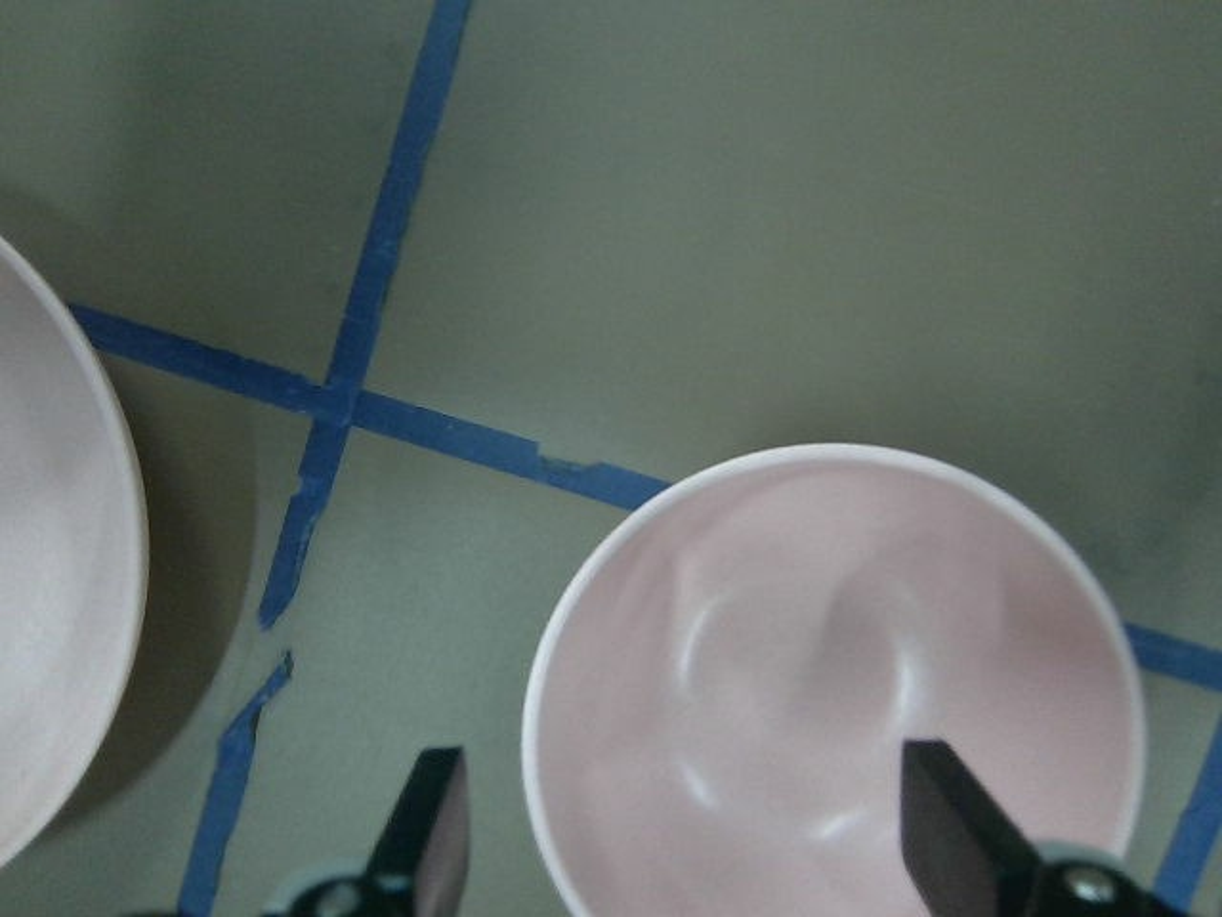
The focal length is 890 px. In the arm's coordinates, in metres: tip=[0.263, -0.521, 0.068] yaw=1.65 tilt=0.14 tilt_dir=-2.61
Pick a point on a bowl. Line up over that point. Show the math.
Bowl: at (804, 610)
Where the gripper would land: (680, 687)
Error right in the picture ≈ 0.033 m
Error up in the picture ≈ 0.019 m
Picture right, in the arm's axes = (cos(yaw), sin(yaw)) = (cos(1.65), sin(1.65)) = (-0.079, 0.997)
Picture up, in the arm's axes = (-sin(yaw), cos(yaw)) = (-0.997, -0.079)
Move = error right × picture right + error up × picture up = 0.033 × (-0.079, 0.997) + 0.019 × (-0.997, -0.079) = (-0.022, 0.031) m
New position = tip + move = (0.263, -0.521) + (-0.022, 0.031) = (0.241, -0.490) m
Length of the move = √((-0.022)² + 0.031²) = 0.038 m
Lined up already (within 0.02 m)? 0.038 ≥ 0.02, so no
